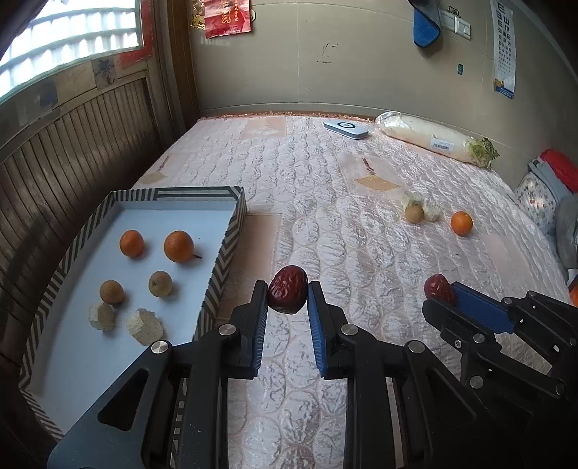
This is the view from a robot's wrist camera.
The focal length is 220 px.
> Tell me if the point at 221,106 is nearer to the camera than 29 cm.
no
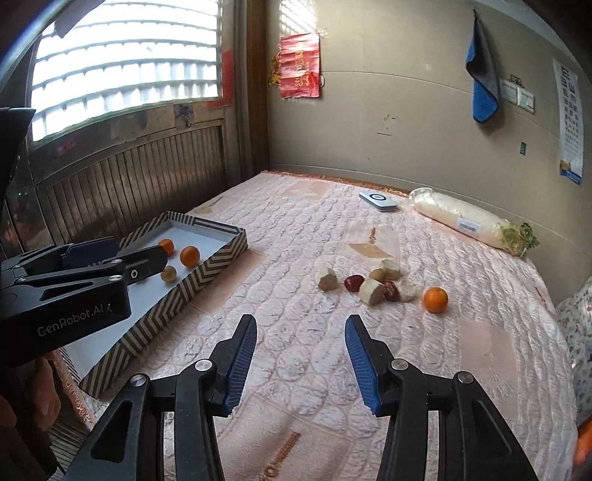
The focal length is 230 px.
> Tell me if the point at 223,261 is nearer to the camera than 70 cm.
yes
